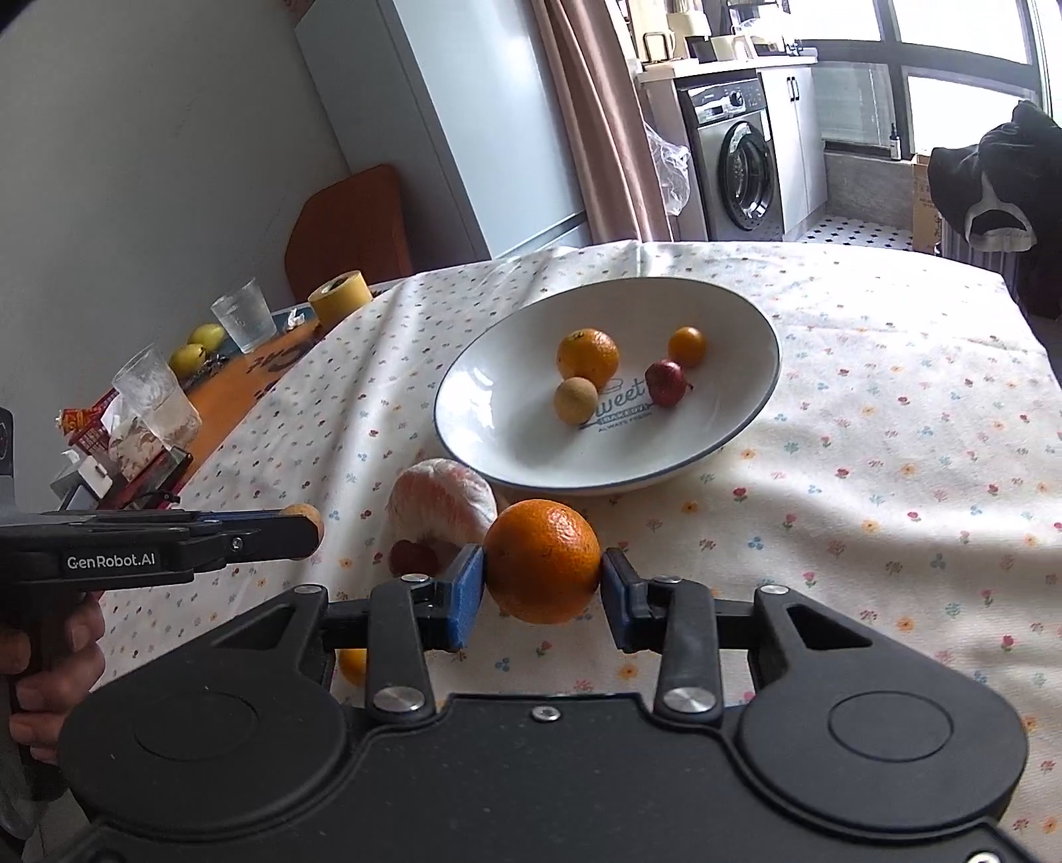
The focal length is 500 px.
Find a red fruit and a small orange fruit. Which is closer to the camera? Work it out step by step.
Red fruit: at (665, 379), depth ≈ 28.2 cm
Small orange fruit: at (543, 552), depth ≈ 12.2 cm
Depths: 12.2 < 28.2
Closer to the camera: small orange fruit
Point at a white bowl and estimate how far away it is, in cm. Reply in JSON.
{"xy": [496, 421], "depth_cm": 31.5}
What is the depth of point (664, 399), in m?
0.28
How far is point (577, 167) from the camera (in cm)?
113.5
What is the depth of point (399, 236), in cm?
106.9
